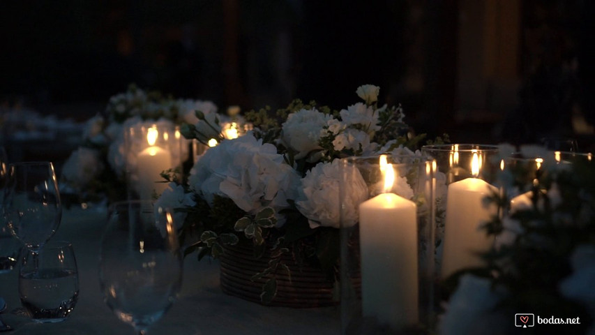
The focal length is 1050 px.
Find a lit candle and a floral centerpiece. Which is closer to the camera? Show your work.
Lit candle: pixel (388, 256), depth: about 122.1 cm
Floral centerpiece: pixel (283, 181), depth: about 142.0 cm
Depths: 122.1 < 142.0
Answer: lit candle
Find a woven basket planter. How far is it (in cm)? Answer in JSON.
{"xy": [287, 288], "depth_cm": 144.3}
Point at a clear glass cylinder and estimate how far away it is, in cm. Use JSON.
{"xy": [463, 204], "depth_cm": 136.5}
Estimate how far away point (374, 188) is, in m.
1.24
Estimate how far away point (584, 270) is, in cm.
94.9
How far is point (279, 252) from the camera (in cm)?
142.2
